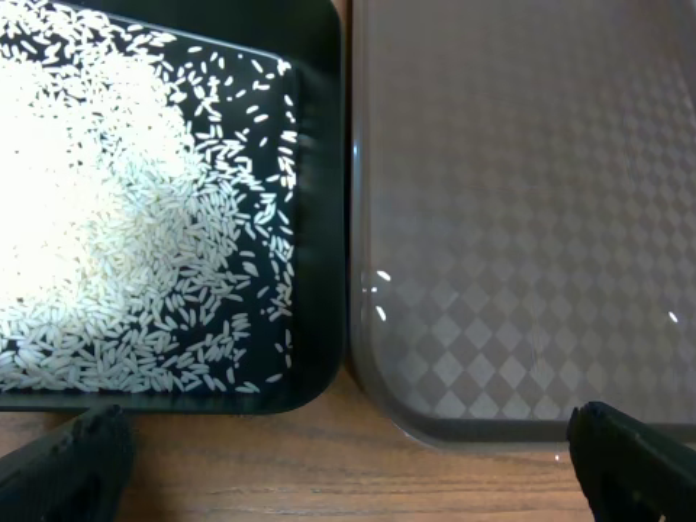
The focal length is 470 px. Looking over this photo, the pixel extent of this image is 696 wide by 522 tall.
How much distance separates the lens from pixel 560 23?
340mm

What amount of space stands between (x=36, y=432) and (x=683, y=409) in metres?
0.307

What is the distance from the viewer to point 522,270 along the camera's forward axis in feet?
0.822

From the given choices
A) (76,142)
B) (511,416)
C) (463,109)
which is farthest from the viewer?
(463,109)

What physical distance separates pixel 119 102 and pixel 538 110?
24.2 cm

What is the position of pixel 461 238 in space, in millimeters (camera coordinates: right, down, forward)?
(59, -12, 243)

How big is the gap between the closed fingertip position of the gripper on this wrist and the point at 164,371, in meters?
0.106

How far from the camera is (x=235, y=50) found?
0.771 feet

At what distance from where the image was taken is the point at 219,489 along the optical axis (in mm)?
170

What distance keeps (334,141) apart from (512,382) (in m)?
0.141

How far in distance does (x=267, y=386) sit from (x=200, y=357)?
0.028 m

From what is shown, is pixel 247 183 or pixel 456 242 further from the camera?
pixel 456 242

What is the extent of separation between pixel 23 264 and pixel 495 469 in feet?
0.686

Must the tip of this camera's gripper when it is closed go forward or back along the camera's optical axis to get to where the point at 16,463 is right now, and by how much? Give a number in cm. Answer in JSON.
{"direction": "back", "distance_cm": 2.8}

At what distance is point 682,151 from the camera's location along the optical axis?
33.9 cm

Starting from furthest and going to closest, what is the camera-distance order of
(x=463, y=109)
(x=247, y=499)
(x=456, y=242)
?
(x=463, y=109), (x=456, y=242), (x=247, y=499)

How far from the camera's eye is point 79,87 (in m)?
0.201

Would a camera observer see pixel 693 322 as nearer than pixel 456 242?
No

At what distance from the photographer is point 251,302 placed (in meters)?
0.197

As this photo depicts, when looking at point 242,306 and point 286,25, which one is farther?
point 286,25

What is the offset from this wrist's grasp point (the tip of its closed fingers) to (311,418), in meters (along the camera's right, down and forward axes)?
(-0.014, 0.029, 0.094)

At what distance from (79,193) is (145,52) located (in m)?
0.078

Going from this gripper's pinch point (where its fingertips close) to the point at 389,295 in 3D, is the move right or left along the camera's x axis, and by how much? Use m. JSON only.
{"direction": "right", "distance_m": 0.020}

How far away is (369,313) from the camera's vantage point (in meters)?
0.211

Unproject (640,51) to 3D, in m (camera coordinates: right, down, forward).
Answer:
(0.228, -0.164, 0.364)

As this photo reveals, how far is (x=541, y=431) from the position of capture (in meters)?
0.218

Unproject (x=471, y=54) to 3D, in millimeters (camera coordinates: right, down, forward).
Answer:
(78, -130, 295)
